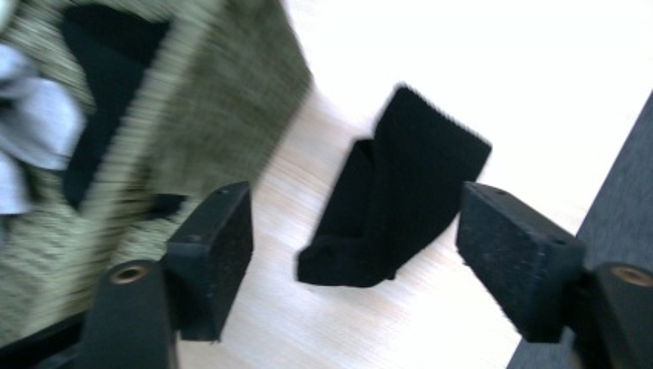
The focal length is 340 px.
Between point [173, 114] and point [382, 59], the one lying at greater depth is point [382, 59].
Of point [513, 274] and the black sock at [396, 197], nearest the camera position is point [513, 274].
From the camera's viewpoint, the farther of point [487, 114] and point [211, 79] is point [487, 114].
